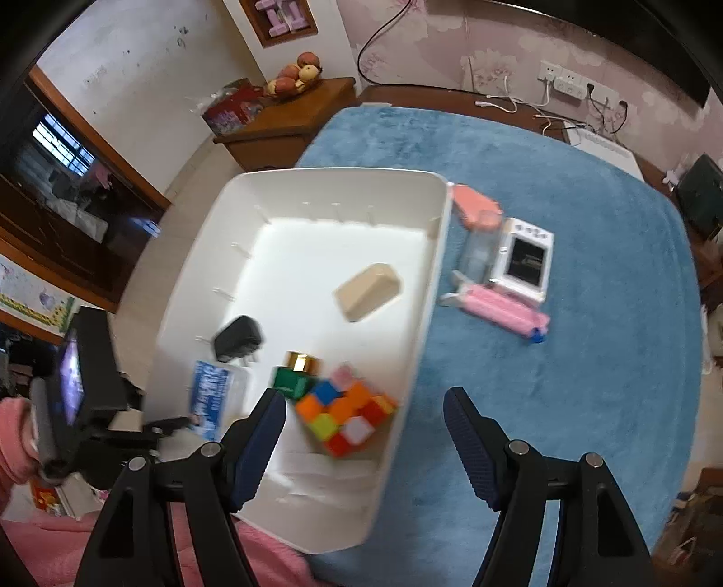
depth from camera for pixel (x=365, y=372)
(in metres)
Answer: 0.250 m.
Let me know the depth of pixel (x=157, y=436). (in metres)
Answer: 0.191 m.
From where the camera sits, does pixel (x=543, y=476) lie nearer than pixel (x=600, y=366)?
Answer: Yes.
Which one is more distant from the lens: pixel (x=184, y=147) or pixel (x=349, y=193)?
Answer: Pixel (x=184, y=147).
Using depth, how far is pixel (x=523, y=304) from pixel (x=349, y=193)? (in metres)
Answer: 0.196 m.
Depth of pixel (x=523, y=304) from the viewer? (in metres)
Answer: 0.226 m.
Using depth, how far is pixel (x=600, y=366) from pixel (x=184, y=147)? (in metres)
Answer: 2.355 m.
